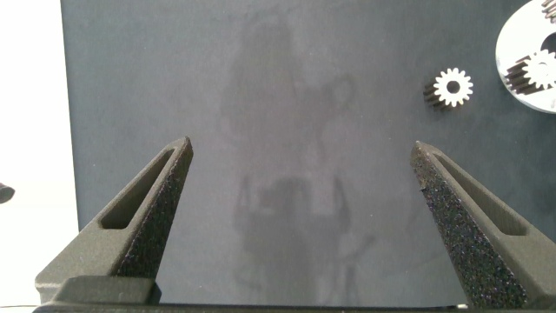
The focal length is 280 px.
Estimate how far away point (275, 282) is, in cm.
33.0
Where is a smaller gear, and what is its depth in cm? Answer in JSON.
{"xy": [448, 90], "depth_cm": 31.7}
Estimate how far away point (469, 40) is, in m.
0.337
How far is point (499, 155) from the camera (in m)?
0.329
